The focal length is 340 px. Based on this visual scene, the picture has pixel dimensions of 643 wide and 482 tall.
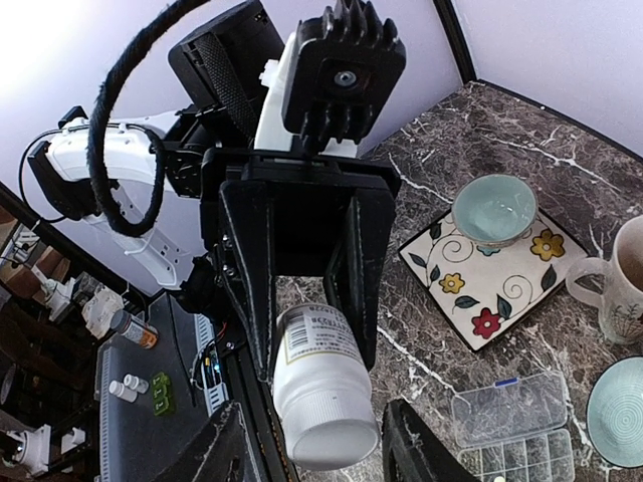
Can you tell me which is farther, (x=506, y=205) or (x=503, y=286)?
(x=506, y=205)

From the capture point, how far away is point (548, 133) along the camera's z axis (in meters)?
0.50

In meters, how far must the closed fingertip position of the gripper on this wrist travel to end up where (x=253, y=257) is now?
0.06

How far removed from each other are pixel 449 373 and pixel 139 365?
664 mm

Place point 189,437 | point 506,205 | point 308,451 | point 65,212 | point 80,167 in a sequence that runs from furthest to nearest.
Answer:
1. point 189,437
2. point 506,205
3. point 65,212
4. point 80,167
5. point 308,451

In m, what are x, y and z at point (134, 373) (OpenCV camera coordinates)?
(-0.413, 0.305, 0.688)

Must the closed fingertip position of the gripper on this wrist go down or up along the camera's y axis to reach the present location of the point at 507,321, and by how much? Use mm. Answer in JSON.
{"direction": "down", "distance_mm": 45}

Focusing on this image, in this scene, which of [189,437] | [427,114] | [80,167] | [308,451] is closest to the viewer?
[308,451]

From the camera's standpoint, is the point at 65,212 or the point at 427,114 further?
the point at 427,114

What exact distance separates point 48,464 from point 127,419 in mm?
412

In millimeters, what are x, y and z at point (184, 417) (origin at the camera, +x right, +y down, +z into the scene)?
(-232, 319, 542)

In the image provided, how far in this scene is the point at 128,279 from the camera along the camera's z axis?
0.78 meters

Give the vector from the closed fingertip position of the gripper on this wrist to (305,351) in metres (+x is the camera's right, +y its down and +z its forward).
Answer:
(-0.002, -0.016, 0.015)

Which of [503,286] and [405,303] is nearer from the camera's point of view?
[503,286]

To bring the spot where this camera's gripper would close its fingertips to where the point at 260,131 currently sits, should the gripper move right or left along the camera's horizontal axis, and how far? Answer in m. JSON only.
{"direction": "left", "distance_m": 0.025}

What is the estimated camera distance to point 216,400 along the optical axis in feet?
1.75

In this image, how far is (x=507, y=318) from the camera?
368mm

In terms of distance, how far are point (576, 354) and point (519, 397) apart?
85 millimetres

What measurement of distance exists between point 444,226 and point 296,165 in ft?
1.31

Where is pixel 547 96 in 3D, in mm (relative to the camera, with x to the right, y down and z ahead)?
(475, -292, 541)

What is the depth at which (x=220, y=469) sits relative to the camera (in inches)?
2.77

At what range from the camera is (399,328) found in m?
0.46

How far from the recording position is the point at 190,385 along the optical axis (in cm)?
58.2

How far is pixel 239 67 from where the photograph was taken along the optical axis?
0.18 meters

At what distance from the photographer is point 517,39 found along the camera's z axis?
1.671ft

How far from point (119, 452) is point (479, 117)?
1035 mm

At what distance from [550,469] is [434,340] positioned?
22.5 centimetres
